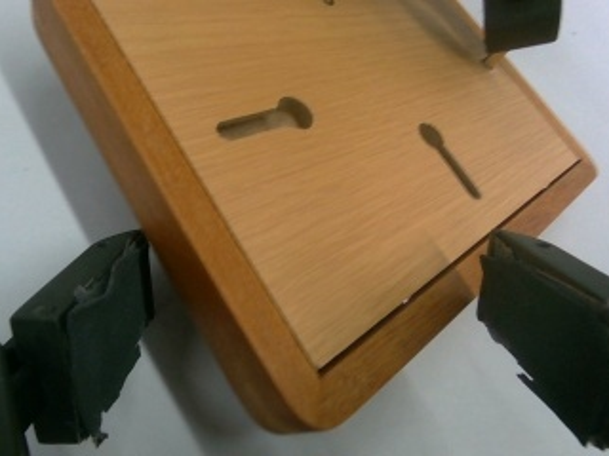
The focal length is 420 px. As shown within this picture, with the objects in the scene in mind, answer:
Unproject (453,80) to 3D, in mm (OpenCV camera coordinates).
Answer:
(55, -54, 155)

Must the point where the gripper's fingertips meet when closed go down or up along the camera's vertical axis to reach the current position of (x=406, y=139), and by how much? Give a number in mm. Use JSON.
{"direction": "up", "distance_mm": 31}

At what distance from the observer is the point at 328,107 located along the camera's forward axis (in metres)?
0.103

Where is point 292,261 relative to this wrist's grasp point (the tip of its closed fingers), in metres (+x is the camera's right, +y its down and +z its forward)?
(-0.005, 0.001, -0.022)

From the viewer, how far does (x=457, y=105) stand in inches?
5.85

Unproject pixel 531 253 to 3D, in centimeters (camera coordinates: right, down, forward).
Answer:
(4.3, 0.5, 8.1)

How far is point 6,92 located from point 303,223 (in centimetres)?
8.9

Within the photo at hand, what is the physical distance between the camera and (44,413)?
5.9 centimetres

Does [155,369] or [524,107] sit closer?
[155,369]

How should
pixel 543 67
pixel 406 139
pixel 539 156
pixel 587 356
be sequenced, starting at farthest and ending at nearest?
pixel 543 67 → pixel 539 156 → pixel 406 139 → pixel 587 356

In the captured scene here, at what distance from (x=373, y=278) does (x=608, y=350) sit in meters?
0.046

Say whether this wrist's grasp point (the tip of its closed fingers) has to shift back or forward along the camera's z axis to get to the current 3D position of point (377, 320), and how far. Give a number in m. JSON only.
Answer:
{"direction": "back", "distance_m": 0.018}

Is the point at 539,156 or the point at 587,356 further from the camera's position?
the point at 539,156

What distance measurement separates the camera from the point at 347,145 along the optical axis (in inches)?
3.97

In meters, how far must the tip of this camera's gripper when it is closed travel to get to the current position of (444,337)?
0.055

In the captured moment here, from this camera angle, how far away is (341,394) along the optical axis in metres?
0.082

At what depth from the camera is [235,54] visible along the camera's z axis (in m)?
0.095

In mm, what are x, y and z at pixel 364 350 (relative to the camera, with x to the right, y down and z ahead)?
(13, 26, 89)

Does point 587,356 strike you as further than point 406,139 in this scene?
No

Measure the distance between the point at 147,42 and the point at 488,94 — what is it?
12.9 cm

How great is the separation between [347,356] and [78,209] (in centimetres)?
7.6

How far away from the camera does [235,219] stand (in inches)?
3.45

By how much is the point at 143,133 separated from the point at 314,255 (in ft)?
0.146

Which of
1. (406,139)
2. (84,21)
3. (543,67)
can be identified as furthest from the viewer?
(543,67)

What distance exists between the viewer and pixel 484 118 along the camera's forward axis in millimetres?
153

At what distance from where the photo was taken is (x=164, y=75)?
0.268 ft
